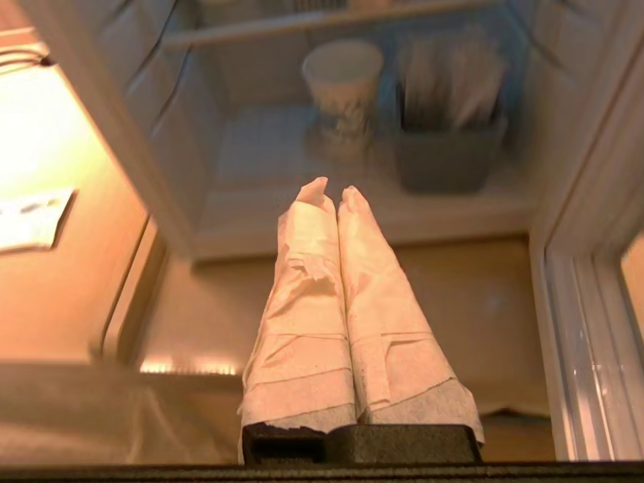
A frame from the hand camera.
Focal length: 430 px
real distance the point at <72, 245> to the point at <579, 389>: 52.3 cm
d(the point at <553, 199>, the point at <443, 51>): 14.3 cm
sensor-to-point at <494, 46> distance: 33.4 cm
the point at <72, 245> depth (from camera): 50.5 cm
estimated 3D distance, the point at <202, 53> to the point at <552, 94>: 33.1 cm
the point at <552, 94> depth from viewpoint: 34.1 cm
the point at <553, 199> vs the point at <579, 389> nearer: the point at <579, 389>
